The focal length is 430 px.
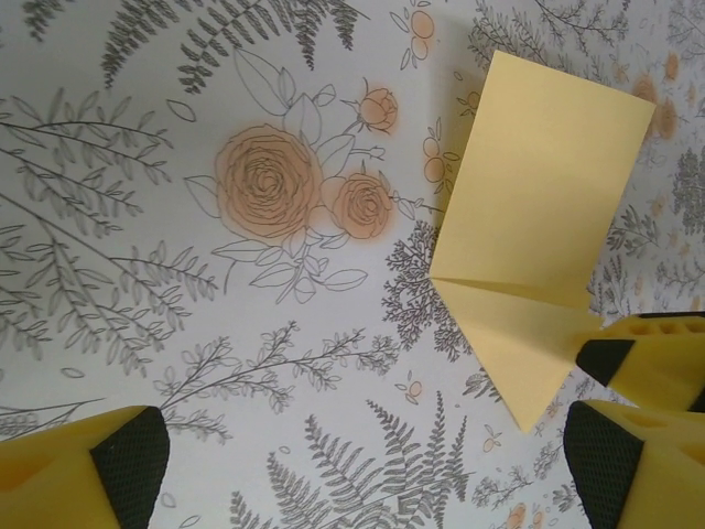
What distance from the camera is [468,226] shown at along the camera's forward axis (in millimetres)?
198

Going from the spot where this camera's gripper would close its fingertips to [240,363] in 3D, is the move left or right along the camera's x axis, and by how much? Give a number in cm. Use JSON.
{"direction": "left", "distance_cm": 4.3}

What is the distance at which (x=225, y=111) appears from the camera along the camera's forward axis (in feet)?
0.460

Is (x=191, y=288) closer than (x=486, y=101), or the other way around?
(x=191, y=288)

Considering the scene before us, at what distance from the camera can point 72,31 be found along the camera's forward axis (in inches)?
4.53

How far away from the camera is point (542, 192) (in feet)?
0.660

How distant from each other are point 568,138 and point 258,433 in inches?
7.15

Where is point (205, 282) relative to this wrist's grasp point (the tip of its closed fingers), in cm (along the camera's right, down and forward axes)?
(-5.2, -2.9, 4.9)

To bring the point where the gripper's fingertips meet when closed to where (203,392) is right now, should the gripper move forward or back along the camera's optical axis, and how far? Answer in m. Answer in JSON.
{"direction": "forward", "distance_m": 0.052}

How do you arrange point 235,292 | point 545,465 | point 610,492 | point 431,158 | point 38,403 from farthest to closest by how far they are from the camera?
point 545,465 > point 431,158 > point 235,292 > point 38,403 > point 610,492

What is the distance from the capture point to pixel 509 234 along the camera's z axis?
20.5cm

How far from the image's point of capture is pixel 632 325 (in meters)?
0.210

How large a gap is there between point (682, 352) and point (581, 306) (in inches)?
1.90

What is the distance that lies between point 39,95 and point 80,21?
0.023 m

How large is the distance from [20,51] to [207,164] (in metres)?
0.053

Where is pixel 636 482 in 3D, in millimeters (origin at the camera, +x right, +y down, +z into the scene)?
(46, 36, 70)

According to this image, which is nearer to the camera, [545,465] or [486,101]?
[486,101]

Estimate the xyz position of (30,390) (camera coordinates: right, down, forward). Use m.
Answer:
(-0.091, 0.035, 0.118)

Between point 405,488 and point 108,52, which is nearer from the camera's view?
point 108,52

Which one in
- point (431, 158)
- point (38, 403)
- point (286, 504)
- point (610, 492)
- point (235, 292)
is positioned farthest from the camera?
point (431, 158)

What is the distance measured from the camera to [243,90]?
0.143 m

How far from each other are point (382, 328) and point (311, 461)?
61mm

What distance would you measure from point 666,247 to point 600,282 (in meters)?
0.109

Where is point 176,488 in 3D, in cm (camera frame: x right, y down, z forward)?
(-6.1, 7.6, 14.4)

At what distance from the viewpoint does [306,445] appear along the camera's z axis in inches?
6.76

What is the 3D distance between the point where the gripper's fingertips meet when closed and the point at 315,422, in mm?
86

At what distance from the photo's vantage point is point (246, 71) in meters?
0.142
